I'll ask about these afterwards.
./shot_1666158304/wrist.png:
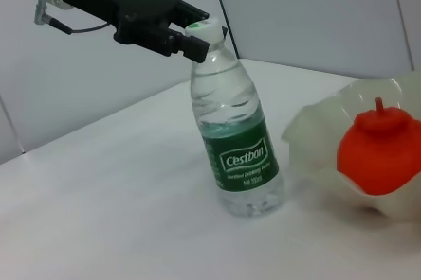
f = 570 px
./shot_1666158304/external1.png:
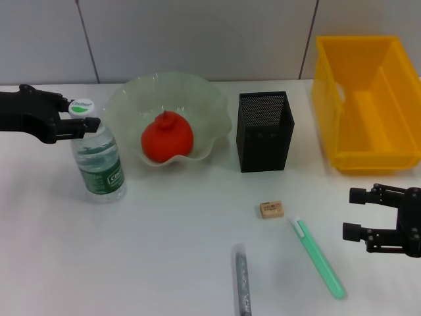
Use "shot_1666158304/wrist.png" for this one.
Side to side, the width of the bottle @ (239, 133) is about 0.061 m.
